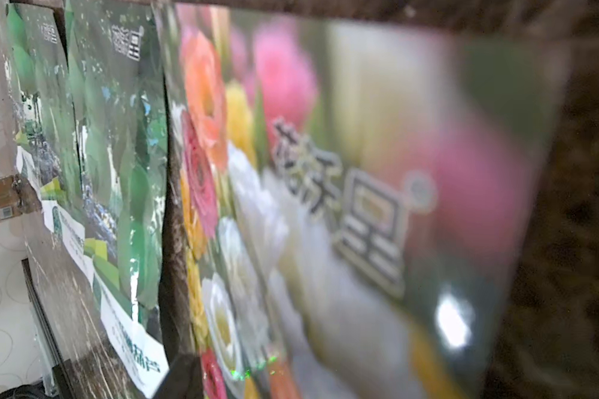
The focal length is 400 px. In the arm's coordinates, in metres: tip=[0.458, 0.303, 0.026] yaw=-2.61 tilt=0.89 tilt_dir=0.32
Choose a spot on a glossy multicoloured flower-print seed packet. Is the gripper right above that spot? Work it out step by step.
Glossy multicoloured flower-print seed packet: at (422, 130)
Spot straight below the gripper: (294, 352)
Error right in the image ≈ 0.026 m
Error up in the image ≈ 0.059 m
Image right, in the arm's axes = (cos(yaw), sin(yaw)) = (cos(-2.61), sin(-2.61)) = (-0.862, -0.507)
Image up, in the arm's axes = (-sin(yaw), cos(yaw)) = (0.507, -0.862)
Move = error right * image right + error up * image up = 0.026 * (-0.862, -0.507) + 0.059 * (0.507, -0.862) = (0.008, -0.064) m
Goal = tip + move = (0.458, 0.303) + (0.008, -0.064) = (0.466, 0.239) m
Length of the move = sqrt(0.008^2 + (-0.064)^2) = 0.064 m
Lined up (within 0.02 m)? 0.064 >= 0.02, so no
